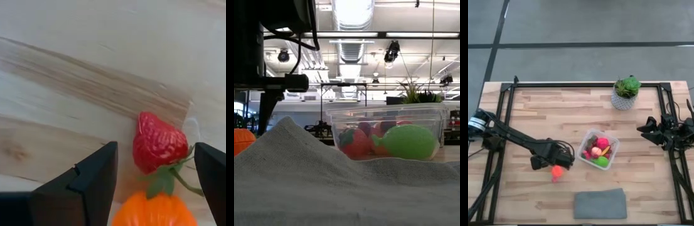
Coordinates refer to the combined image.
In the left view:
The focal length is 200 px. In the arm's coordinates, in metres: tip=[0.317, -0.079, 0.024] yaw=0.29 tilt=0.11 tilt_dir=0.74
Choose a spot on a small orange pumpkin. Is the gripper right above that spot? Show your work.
Small orange pumpkin: at (152, 213)
Where the gripper would land: (156, 148)
Offset right in the picture ≈ -0.004 m
Offset up in the picture ≈ -0.032 m
Picture right, in the arm's axes = (cos(yaw), sin(yaw)) = (cos(0.29), sin(0.29)) = (0.958, 0.286)
Picture up, in the arm's axes = (-sin(yaw), cos(yaw)) = (-0.286, 0.958)
Move = offset right * picture right + offset up * picture up = -0.004 * (0.958, 0.286) + (-0.032) * (-0.286, 0.958) = (0.005, -0.032) m
Goal = tip + move = (0.317, -0.079) + (0.005, -0.032) = (0.322, -0.111) m
Length of the move = sqrt(0.005^2 + (-0.032)^2) = 0.032 m
Lined up (within 0.02 m)? 0.032 >= 0.02, so no
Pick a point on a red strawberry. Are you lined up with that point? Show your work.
Red strawberry: at (157, 142)
Where the gripper would land: (156, 148)
Offset right in the picture ≈ 0.001 m
Offset up in the picture ≈ 0.002 m
Picture right, in the arm's axes = (cos(yaw), sin(yaw)) = (cos(0.29), sin(0.29)) = (0.958, 0.286)
Picture up, in the arm's axes = (-sin(yaw), cos(yaw)) = (-0.286, 0.958)
Move = offset right * picture right + offset up * picture up = 0.001 * (0.958, 0.286) + 0.002 * (-0.286, 0.958) = (0.000, 0.002) m
Goal = tip + move = (0.317, -0.079) + (0.000, 0.002) = (0.317, -0.077) m
Length of the move = sqrt(0.000^2 + 0.002^2) = 0.002 m
Lined up (within 0.02 m)? 0.002 < 0.02, so yes
